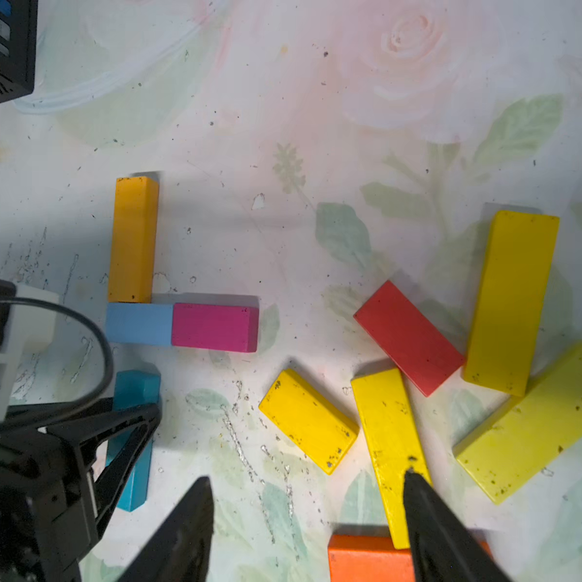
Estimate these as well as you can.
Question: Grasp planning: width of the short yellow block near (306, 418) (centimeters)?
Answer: 3

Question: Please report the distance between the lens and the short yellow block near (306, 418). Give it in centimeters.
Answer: 20

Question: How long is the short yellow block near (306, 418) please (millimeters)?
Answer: 58

